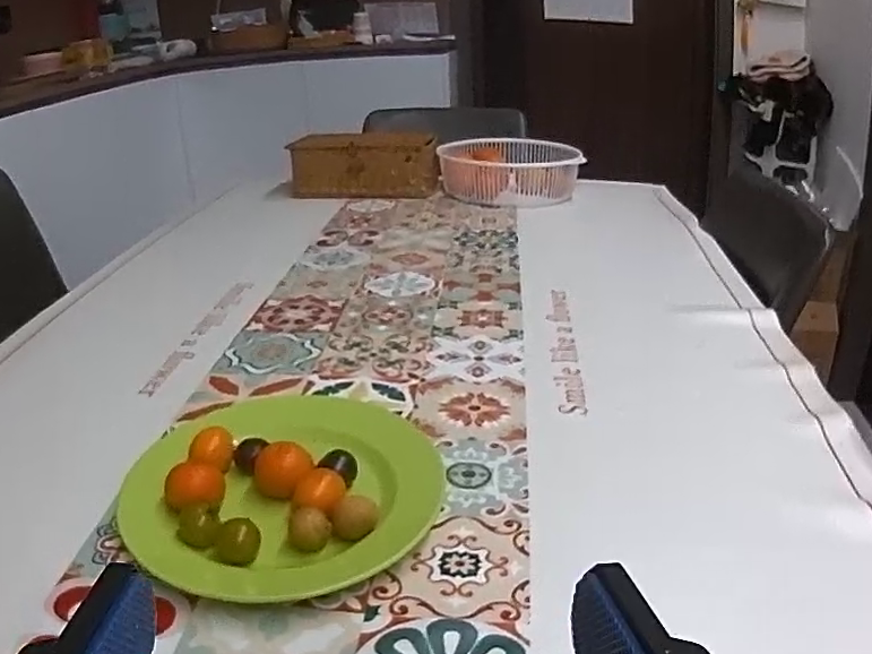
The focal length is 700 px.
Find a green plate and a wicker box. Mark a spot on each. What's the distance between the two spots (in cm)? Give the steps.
Green plate: at (400, 467), depth ≈ 47.8 cm
Wicker box: at (331, 165), depth ≈ 120.5 cm
Offset in the image plane ≈ 45.1 cm
Depth offset = 120.5 − 47.8 = 72.7 cm
Distance = √(offset in the image plane² + depth offset²) = √(45.1² + 72.7²) = 85.6 cm
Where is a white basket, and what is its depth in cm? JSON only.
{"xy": [482, 171], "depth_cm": 110.7}
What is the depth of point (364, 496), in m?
0.431
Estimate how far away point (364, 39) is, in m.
2.105
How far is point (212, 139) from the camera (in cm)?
219.1
